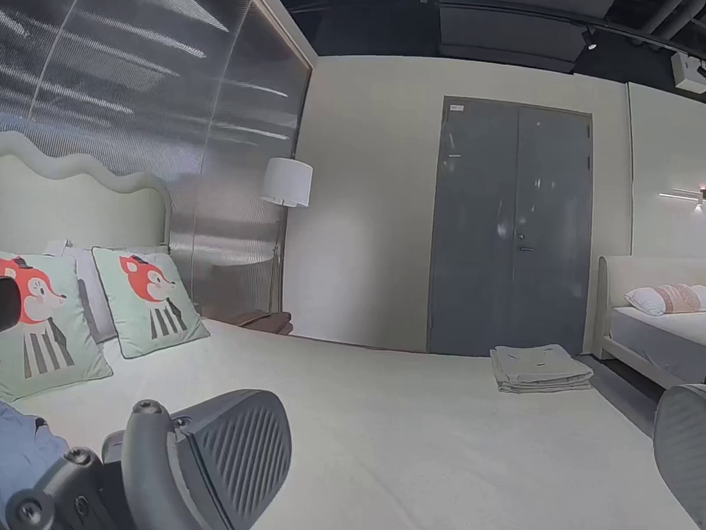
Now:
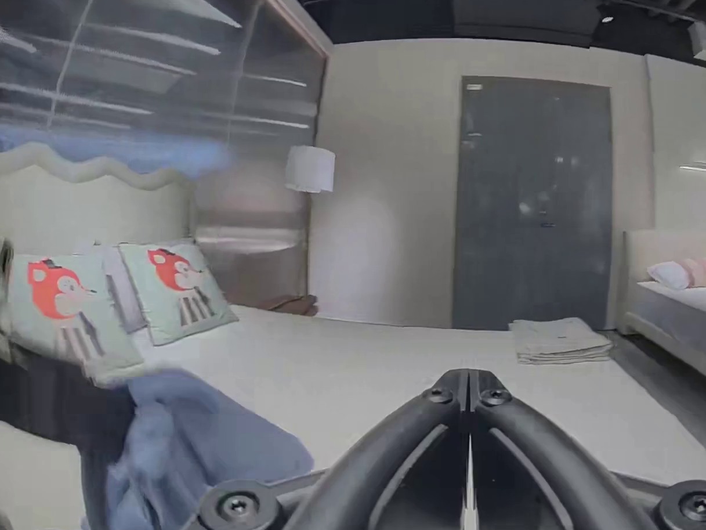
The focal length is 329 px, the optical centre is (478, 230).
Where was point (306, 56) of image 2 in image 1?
[290, 66]
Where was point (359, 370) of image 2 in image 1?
[336, 396]
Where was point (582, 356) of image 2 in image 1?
[564, 385]
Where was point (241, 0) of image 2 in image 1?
[230, 3]
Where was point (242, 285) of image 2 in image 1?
[215, 298]
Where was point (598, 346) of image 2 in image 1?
[579, 375]
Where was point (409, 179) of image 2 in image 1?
[388, 197]
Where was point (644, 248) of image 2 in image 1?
[622, 273]
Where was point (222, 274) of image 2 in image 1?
[195, 286]
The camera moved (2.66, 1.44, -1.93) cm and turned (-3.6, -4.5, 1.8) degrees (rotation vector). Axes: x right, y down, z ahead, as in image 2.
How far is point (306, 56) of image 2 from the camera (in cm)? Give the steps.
Match in image 1: (290, 66)
Lens distortion: too large to triangulate
Estimated depth: about 248.4 cm
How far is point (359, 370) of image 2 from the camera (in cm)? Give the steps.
Match in image 1: (336, 396)
Lens distortion: too large to triangulate
Estimated depth: about 84.4 cm
